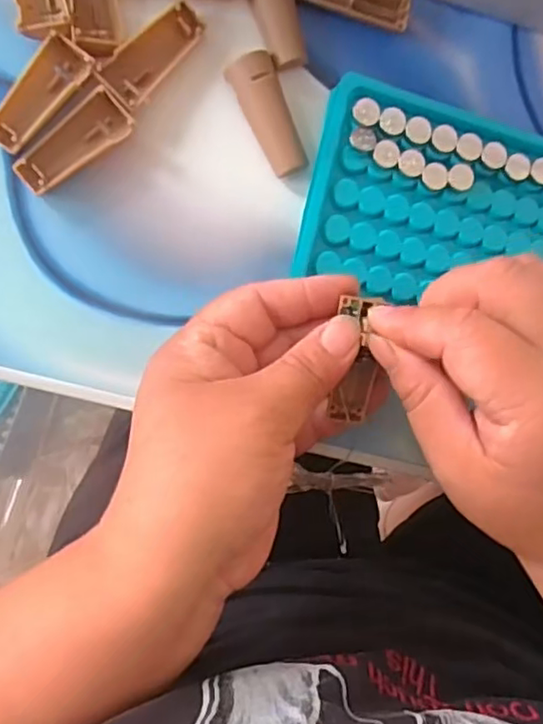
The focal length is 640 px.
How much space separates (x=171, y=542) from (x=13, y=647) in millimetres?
60

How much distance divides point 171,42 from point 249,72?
3.5 centimetres

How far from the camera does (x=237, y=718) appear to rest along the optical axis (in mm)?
200

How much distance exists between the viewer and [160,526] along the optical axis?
0.652ft

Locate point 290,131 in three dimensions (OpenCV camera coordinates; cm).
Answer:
(0.8, -9.9, 27.8)

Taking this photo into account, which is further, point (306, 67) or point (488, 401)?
point (306, 67)

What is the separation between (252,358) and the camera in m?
0.24

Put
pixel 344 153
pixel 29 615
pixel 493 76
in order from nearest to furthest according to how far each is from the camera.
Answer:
1. pixel 29 615
2. pixel 344 153
3. pixel 493 76

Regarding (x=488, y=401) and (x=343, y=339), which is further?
(x=343, y=339)

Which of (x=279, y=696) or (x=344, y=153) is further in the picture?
(x=344, y=153)

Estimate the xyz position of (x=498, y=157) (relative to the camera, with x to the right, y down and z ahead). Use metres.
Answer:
(0.098, -0.088, 0.277)

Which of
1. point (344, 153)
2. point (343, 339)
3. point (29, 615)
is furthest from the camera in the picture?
point (344, 153)

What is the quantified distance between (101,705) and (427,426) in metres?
0.14

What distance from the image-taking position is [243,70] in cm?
27.2

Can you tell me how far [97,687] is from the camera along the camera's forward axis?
0.19 metres

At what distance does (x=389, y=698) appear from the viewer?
0.804 ft

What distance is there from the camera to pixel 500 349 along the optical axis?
0.20m

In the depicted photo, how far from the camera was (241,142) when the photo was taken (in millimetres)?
280

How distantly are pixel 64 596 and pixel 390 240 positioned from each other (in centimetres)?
18.7

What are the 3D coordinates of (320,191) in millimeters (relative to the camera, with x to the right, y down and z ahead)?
(20, -71, 268)

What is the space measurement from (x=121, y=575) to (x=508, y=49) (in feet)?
0.93

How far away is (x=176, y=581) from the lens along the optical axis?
0.20 m

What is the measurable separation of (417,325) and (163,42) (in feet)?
0.53
